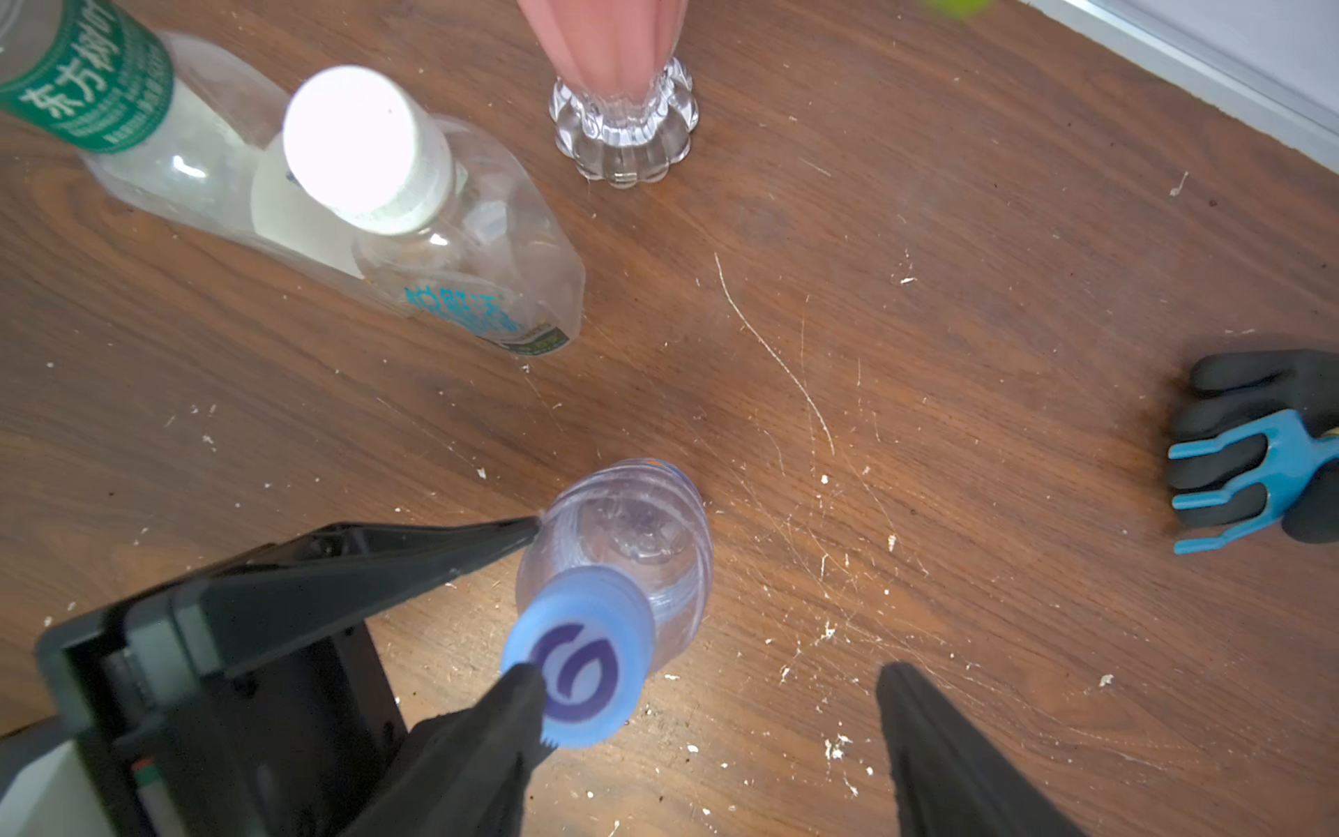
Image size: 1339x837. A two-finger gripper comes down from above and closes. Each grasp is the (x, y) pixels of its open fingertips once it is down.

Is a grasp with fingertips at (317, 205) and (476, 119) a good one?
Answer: Yes

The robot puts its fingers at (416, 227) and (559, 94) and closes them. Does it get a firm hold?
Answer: No

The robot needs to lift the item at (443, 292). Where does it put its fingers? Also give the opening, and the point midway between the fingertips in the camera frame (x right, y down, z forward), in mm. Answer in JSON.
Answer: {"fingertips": [[347, 268], [499, 137]], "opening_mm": 69, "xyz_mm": [-96, -74, 167]}

